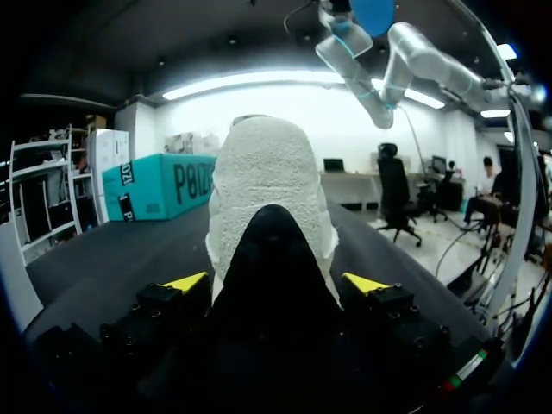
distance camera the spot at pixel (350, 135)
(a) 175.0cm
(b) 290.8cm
b
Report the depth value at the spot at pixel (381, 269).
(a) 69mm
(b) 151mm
b
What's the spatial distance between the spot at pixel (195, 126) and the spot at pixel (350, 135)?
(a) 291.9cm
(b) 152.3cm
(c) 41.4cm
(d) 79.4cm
a
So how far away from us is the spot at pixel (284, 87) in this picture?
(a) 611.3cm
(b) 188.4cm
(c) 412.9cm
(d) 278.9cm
d
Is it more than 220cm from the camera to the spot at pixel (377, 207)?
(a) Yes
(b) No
a
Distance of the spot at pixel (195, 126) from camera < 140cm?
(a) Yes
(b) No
b
